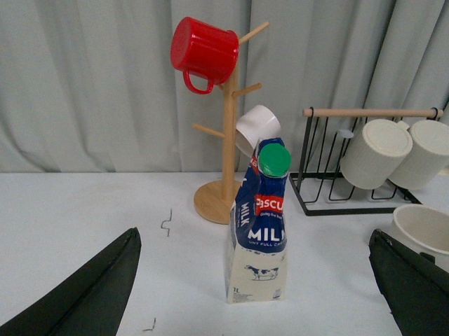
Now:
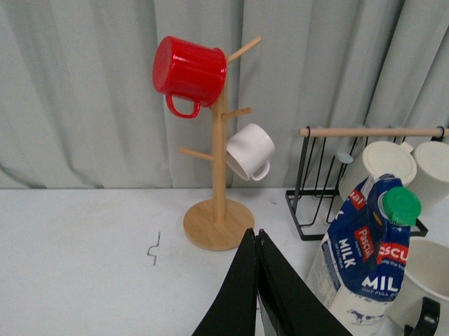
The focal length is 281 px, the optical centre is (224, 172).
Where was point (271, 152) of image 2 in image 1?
[277, 132]
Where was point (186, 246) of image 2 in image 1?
[198, 220]
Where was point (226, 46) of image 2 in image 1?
[236, 31]
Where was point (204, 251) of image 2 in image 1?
[214, 225]
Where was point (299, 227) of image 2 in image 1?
[304, 203]
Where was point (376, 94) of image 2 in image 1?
[374, 79]
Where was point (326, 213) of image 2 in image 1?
[328, 192]
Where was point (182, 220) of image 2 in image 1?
[193, 198]
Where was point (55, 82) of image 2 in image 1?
[74, 66]
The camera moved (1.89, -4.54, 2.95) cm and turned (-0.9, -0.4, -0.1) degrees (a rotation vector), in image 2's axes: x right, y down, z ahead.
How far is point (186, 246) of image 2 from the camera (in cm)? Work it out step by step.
Same point in image 1: (198, 220)
Lens distortion: small
Without the rotation = (198, 220) rotated by (0.9, 0.4, 0.1) degrees = (200, 215)
Shift in y = 215 - 246 = -31 px
Pixels from centre = 215 - 172 = 43 px
Depth = (focal length * move down - pixels from centre * move ahead) / shift = (281 * (-4.54) - 43 * 2.95) / (-31) = (-1275.74 - 126.85) / (-31) = -1402.59 / (-31) = 45.2 cm
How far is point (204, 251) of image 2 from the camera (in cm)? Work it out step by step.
Same point in image 1: (214, 225)
Lens distortion: small
Without the rotation = (214, 225) rotated by (0.9, 0.4, 0.1) degrees = (216, 220)
Shift in y = 220 - 251 = -31 px
Pixels from centre = 220 - 172 = 48 px
Depth = (focal length * move down - pixels from centre * move ahead) / shift = (281 * (-4.54) - 48 * 2.95) / (-31) = (-1275.74 - 141.6) / (-31) = -1417.34 / (-31) = 45.7 cm
